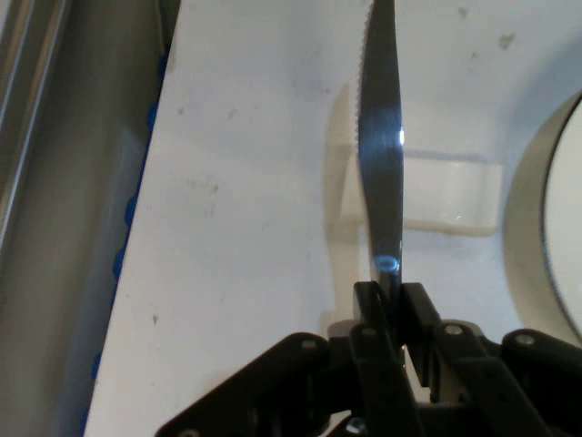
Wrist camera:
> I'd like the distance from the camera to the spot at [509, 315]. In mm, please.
The depth is 261 mm.
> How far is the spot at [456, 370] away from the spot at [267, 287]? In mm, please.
181 mm or so.
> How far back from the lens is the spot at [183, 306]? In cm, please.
It's 29.6 cm away.
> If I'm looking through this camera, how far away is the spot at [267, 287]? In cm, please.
Depth: 28.8 cm.
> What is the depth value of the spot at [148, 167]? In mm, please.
315 mm.
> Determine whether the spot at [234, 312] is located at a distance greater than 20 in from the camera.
No.
